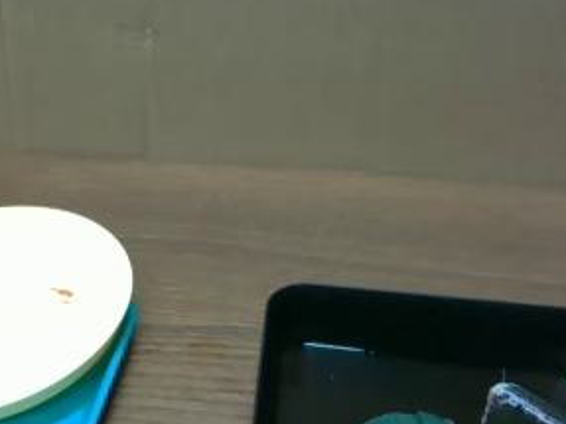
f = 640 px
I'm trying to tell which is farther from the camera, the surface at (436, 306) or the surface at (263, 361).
The surface at (436, 306).
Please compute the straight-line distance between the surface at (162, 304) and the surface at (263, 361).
~12.1 centimeters.
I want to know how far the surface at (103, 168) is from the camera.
~61.6 centimeters.
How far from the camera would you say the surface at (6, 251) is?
~42.3 centimeters.
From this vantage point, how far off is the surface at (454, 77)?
~59.2 centimeters.
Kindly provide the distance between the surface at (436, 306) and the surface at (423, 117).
~27.2 centimeters.
